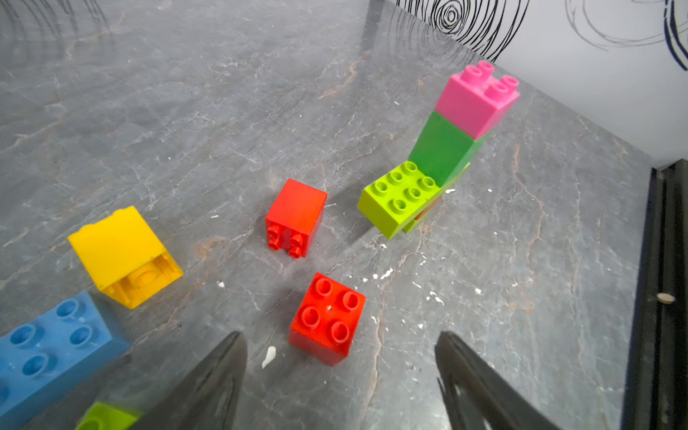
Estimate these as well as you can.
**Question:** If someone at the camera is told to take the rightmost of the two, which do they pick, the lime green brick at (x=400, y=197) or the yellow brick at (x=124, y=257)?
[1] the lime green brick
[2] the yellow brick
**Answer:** 1

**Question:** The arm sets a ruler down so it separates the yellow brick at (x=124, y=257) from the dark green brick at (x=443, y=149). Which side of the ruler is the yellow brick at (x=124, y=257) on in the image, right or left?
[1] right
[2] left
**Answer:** 2

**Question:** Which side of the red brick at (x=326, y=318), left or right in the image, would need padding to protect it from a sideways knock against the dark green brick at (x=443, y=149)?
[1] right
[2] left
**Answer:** 1

